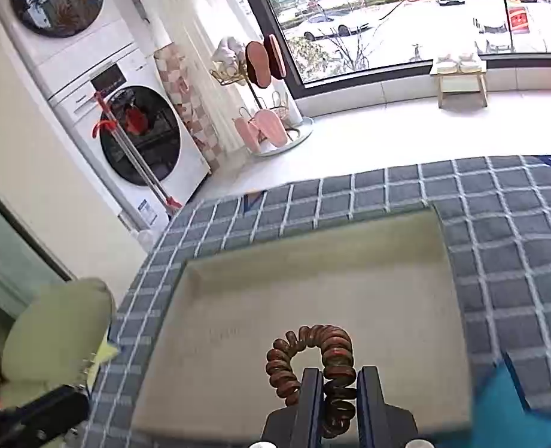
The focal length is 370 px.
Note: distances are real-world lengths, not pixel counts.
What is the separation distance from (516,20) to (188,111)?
1.760 m

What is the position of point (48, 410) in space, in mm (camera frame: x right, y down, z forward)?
(-132, 93, 156)

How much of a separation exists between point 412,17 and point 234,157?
125.8cm

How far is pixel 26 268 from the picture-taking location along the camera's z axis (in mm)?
860

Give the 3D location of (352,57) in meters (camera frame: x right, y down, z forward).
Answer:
(0.386, -0.947, 1.885)

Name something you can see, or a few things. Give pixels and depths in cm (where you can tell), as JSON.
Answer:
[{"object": "spiral hair tie", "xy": [313, 358]}, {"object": "tray", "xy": [407, 297], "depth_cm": 29.5}]

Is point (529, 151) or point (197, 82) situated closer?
point (529, 151)

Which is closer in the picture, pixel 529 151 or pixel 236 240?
pixel 236 240

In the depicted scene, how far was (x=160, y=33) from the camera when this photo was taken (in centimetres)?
180.8

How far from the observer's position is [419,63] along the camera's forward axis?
171.8cm

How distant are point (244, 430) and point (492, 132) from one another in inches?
60.78

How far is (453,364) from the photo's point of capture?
0.232 m

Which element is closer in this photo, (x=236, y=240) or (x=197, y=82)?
(x=236, y=240)

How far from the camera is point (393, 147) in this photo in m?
1.529

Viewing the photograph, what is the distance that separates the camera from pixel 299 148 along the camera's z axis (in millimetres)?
1862

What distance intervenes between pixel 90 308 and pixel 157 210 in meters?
1.059

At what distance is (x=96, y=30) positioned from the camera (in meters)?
1.379

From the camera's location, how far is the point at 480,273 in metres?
0.282
